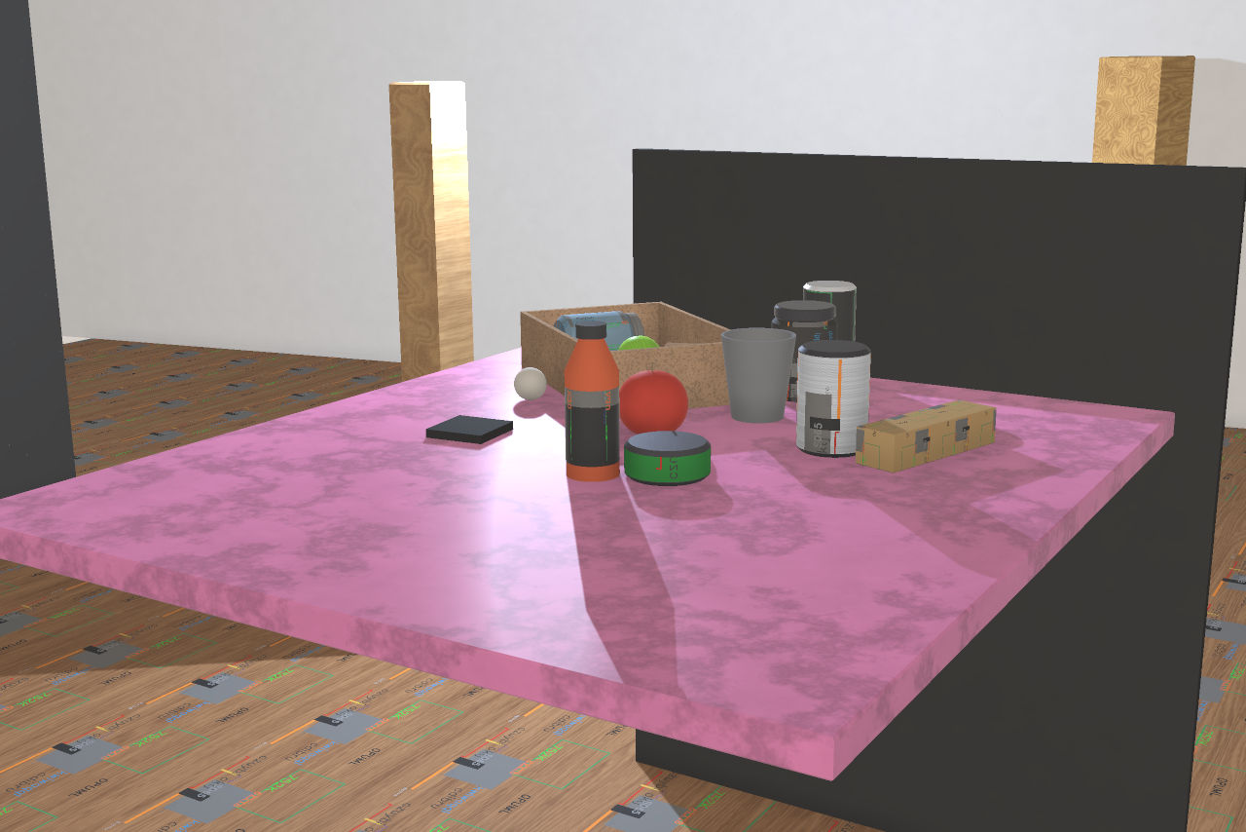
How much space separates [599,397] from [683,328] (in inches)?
20.77

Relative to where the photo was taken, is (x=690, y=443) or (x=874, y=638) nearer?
(x=874, y=638)

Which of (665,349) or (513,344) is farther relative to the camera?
(513,344)

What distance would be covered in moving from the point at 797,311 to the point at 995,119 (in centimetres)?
336.5

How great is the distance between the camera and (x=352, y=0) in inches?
219.34

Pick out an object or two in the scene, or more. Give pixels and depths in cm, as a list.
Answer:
- tile (469, 429): 159.2 cm
- ball (530, 383): 174.2 cm

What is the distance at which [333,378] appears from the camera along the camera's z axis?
5.576 meters

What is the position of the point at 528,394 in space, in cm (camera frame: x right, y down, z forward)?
(-11.3, -2.6, 174.6)

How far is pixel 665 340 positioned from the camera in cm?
198.0

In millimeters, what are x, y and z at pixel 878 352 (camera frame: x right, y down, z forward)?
(374, -93, 2147)

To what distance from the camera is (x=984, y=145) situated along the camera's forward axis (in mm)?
4841

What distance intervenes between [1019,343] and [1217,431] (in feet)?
0.924

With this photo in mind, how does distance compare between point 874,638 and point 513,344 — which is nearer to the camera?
point 874,638

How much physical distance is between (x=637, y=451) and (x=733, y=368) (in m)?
0.265

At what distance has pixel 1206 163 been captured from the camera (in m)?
4.606

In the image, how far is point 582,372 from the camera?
55.23 inches

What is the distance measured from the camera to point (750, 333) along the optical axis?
1.690 m

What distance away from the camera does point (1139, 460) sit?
154.8 centimetres
